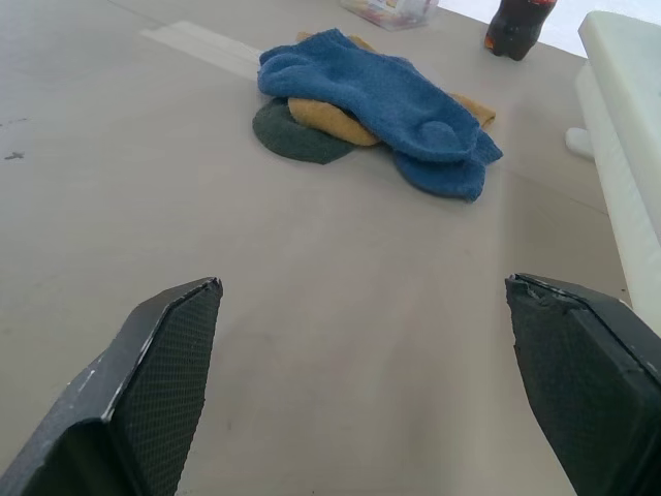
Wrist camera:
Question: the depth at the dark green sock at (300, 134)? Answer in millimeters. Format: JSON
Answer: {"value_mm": 273}

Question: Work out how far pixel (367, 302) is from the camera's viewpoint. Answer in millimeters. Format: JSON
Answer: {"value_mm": 196}

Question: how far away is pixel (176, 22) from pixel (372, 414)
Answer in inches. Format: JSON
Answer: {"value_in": 16.1}

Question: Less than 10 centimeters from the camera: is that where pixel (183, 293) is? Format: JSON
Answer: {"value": true}

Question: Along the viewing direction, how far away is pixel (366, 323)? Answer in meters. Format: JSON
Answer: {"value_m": 0.186}

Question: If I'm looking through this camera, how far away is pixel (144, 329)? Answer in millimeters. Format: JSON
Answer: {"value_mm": 69}

